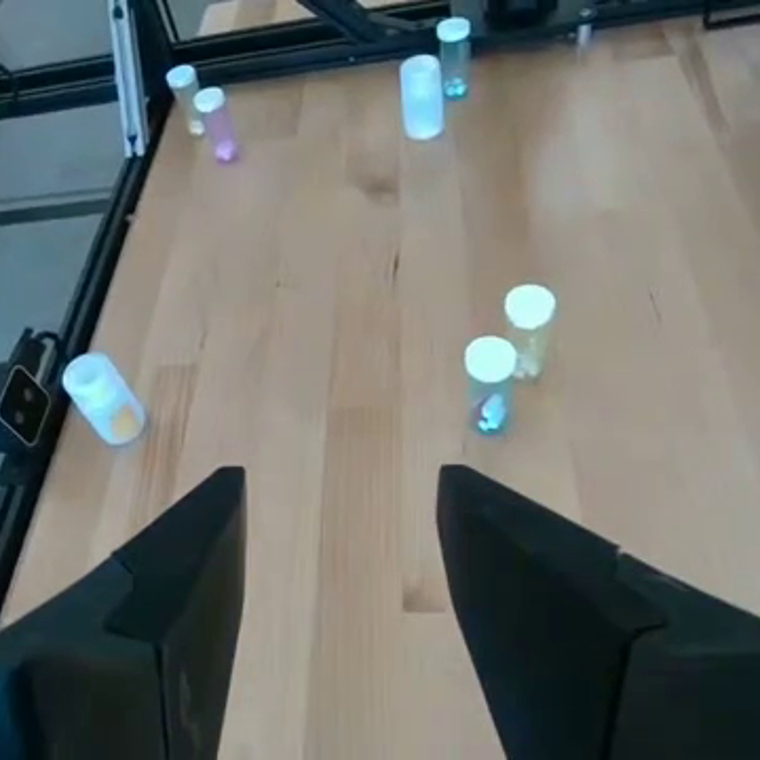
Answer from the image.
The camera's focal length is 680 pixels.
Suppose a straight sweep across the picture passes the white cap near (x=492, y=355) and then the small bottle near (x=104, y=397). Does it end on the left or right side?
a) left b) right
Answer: a) left
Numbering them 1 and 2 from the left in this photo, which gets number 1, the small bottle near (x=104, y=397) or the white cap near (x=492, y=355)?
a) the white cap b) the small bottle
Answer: b) the small bottle
